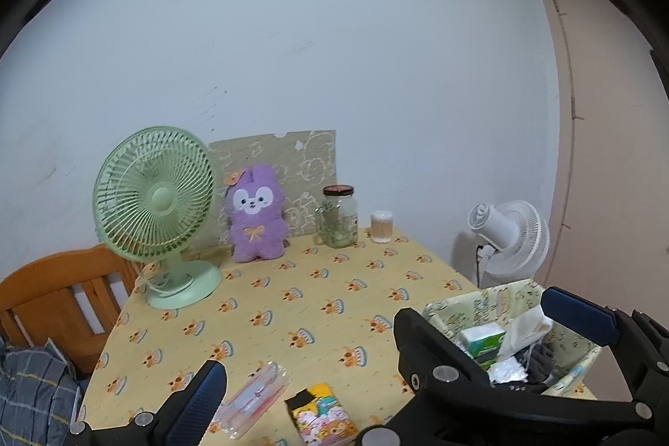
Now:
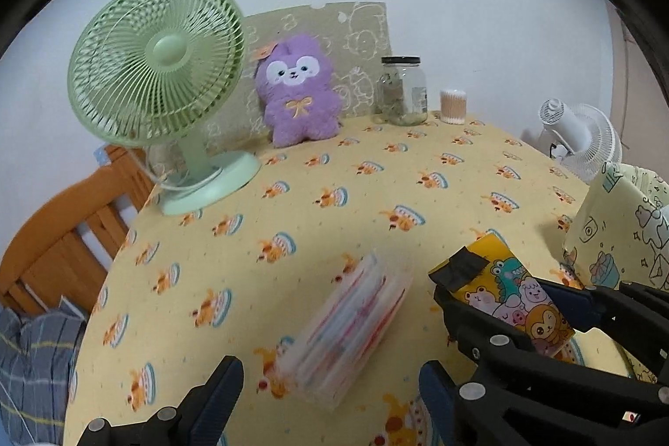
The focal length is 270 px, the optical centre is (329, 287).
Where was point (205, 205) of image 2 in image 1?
[180, 306]
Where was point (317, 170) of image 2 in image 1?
[258, 291]
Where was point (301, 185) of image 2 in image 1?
[245, 304]
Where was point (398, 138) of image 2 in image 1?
[325, 263]
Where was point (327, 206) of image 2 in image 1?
[257, 325]
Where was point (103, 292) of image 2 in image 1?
[104, 355]
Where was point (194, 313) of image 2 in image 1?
[170, 383]
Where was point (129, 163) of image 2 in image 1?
hidden
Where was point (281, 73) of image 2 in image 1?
[243, 201]
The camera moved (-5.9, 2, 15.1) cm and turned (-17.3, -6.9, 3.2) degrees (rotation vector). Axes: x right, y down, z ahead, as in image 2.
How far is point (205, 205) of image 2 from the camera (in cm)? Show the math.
In image 1: (180, 306)
Lens distortion: too large to triangulate
Estimated depth: about 31.9 cm
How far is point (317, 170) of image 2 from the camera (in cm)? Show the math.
In image 1: (258, 291)
Lens distortion: too large to triangulate
Estimated depth: about 32.7 cm
